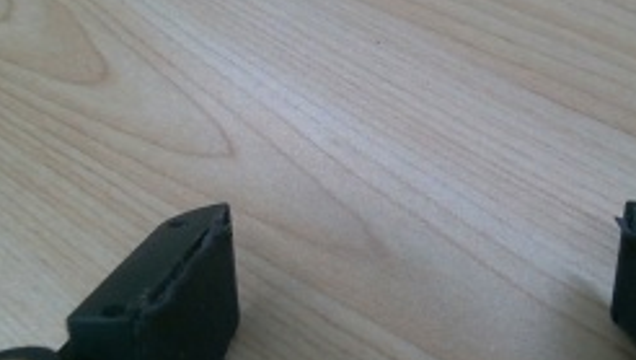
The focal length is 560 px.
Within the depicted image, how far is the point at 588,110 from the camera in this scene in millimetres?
128

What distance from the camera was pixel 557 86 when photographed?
0.132 meters

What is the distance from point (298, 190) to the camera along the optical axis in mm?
124

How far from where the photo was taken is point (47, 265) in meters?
0.121

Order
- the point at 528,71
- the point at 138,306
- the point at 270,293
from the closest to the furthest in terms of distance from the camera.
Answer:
the point at 138,306 → the point at 270,293 → the point at 528,71

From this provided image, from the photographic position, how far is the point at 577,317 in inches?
4.10

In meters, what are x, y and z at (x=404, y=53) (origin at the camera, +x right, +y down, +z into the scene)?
(0.022, -0.032, 0.141)

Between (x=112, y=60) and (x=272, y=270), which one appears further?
(x=112, y=60)

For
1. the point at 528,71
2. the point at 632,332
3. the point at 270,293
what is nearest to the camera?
the point at 632,332

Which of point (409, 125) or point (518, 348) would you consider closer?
point (518, 348)

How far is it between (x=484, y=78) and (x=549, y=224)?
41mm

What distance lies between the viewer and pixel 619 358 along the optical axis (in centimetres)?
10.0

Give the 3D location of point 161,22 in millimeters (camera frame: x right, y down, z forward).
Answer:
(-40, -41, 153)

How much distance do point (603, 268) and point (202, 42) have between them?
4.31 inches

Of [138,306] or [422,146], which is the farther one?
[422,146]

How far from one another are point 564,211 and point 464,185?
0.073 ft

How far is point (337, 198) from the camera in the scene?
12.2 cm

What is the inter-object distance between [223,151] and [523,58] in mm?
77

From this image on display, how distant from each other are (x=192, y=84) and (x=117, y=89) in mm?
18

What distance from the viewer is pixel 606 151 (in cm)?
12.1

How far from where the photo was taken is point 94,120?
0.456 ft

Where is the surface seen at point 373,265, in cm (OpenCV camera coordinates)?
(1.2, 1.7, 11.4)
